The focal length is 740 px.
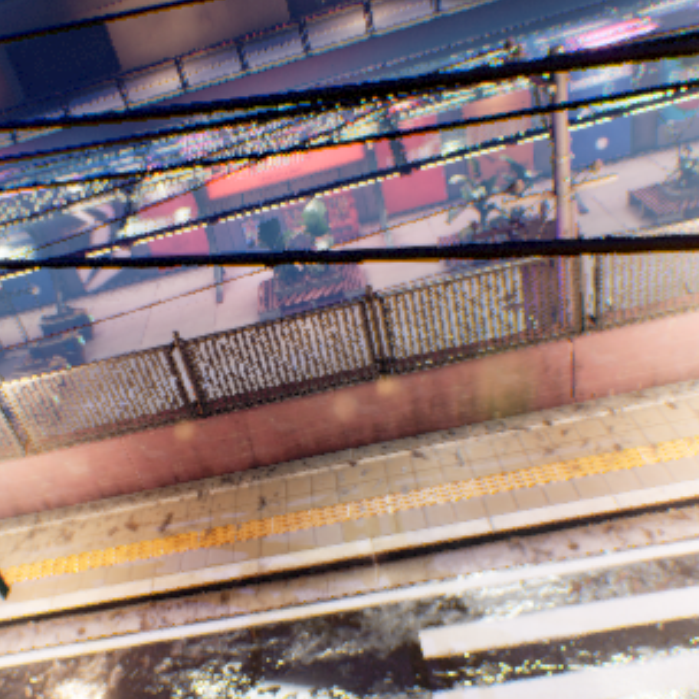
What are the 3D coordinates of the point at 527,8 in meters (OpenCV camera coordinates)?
(6.30, -12.41, 29.81)

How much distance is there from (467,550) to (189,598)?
11.1ft

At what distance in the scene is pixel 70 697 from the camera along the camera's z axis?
7.67 meters

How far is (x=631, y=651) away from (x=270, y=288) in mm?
22618

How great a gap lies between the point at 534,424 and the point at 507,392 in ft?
1.85

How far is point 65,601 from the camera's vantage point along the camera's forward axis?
8.69 m

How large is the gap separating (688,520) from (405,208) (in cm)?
2570

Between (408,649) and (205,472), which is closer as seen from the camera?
(408,649)

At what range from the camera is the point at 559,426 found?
990 cm

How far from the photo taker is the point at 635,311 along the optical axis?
9547 millimetres

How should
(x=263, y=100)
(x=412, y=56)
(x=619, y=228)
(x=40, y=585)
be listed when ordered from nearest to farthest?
(x=263, y=100)
(x=40, y=585)
(x=619, y=228)
(x=412, y=56)

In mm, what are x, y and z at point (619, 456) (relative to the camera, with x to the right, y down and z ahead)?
(3155, 1338, 9213)

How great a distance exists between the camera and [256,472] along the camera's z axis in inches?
401

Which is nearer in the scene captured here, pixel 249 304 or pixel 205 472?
pixel 205 472

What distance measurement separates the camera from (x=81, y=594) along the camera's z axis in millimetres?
8752

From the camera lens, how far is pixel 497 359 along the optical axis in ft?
32.0

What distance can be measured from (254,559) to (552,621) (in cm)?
344

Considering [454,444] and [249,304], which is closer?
[454,444]

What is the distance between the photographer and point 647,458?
911cm

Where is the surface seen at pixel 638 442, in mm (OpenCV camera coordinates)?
(3416, 1191, 9383)

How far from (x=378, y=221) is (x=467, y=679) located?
27.3 meters

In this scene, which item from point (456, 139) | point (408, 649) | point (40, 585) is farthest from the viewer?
point (456, 139)

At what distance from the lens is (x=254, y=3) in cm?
4739
